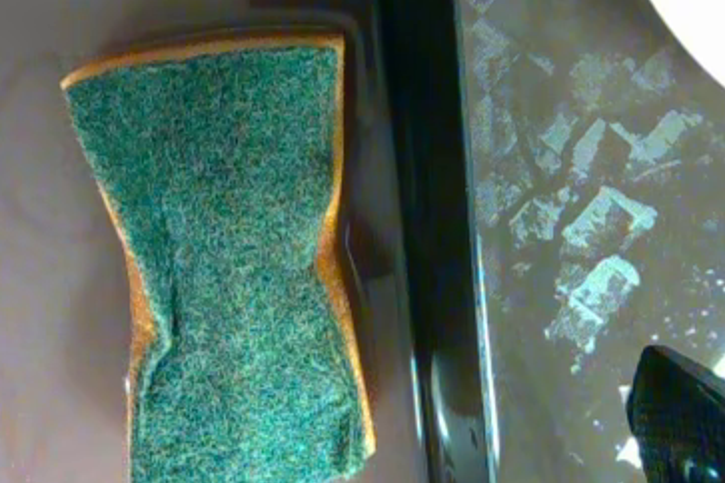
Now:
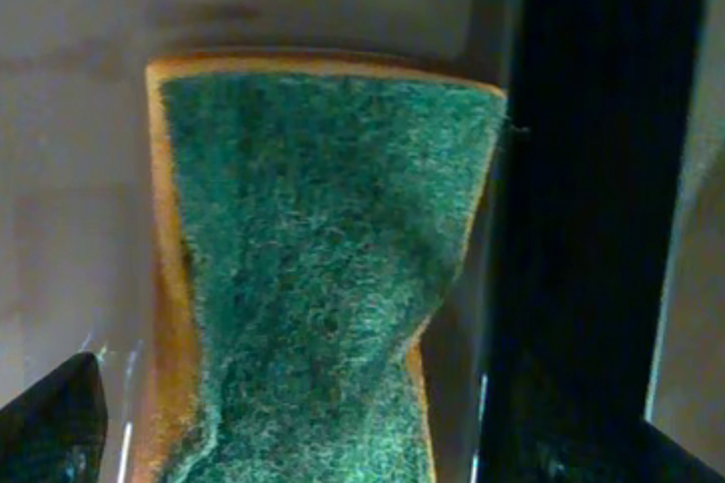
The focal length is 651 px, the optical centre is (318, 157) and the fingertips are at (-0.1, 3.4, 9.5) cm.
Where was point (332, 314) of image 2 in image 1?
[221, 236]
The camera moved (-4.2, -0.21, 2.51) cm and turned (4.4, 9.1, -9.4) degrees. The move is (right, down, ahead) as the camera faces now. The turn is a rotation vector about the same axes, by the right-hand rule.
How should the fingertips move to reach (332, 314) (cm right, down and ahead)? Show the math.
Same point in image 1: (221, 236)
Lens distortion: small
Corrected for the turn = (221, 236) rotated by (-4.4, -9.1, 9.4) degrees = (94, 265)
Parallax in x = 94 - 332 = -238 px
Pixels from centre = 94 - 318 = -224 px
Depth = (focal length · move right - pixels from centre · move ahead) / parallax = (651 · (-4.2) - (-224) · 2.51) / (-238) = (-2734.2 - (-562.24)) / (-238) = -2171.96 / (-238) = 9.1 cm
Right of the camera = (x - centre x) · depth / focal length = (332 - 318) · 9.1 / 651 = 0.2 cm
Down from the camera = (y - centre y) · depth / focal length = (314 - 157) · 9.1 / 651 = 2.2 cm
Offset = (right, down, depth) - fingertips = (0.2, 2.2, 9.1) - (-0.1, 3.4, 9.5) = (0.3, -1.2, -0.4) cm
Between the fingers? maybe
